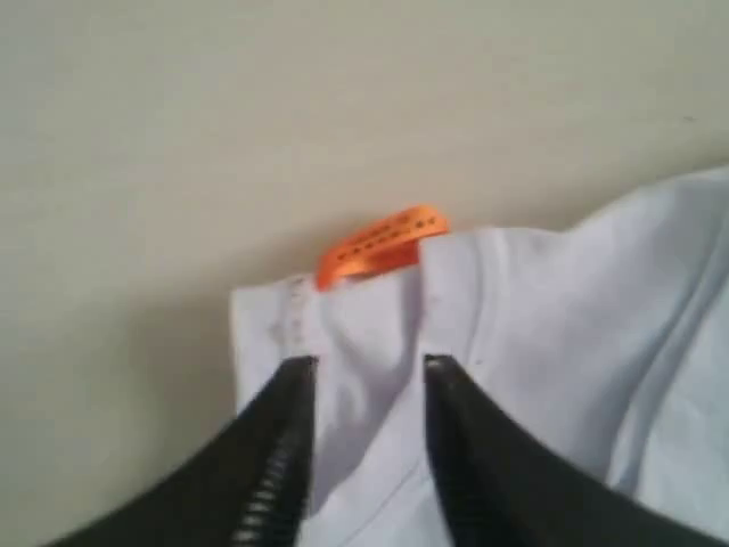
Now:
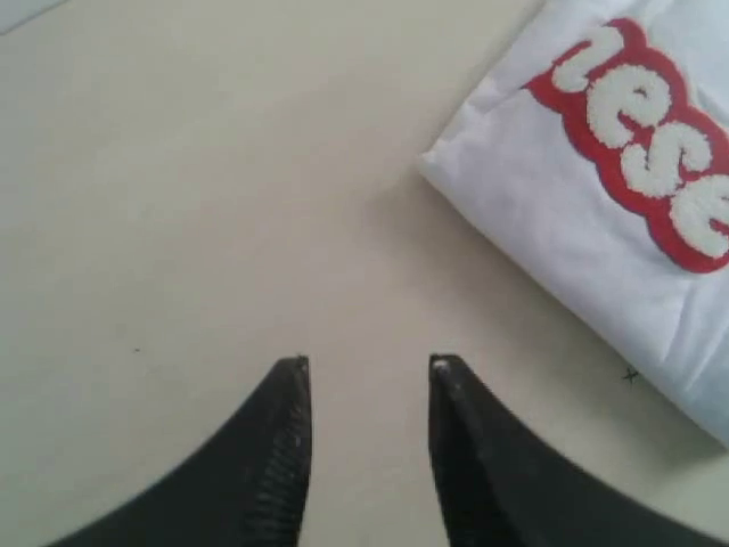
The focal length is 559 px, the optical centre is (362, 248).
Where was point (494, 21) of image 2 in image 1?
out of view
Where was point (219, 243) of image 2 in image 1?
out of view
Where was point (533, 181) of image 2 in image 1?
out of view
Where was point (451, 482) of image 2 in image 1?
on the gripper
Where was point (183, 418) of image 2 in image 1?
out of view
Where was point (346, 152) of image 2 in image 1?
out of view
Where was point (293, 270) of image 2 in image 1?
out of view
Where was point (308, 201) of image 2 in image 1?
out of view
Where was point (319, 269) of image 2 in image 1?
out of view
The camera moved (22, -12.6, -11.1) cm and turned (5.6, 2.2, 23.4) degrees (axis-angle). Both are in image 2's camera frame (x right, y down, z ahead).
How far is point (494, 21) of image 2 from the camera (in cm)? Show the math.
Same point in image 1: out of view, so can't triangulate
Estimated depth ≈ 34.7 cm
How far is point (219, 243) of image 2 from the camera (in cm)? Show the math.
Same point in image 1: out of view, so can't triangulate
Estimated depth ≈ 32.9 cm
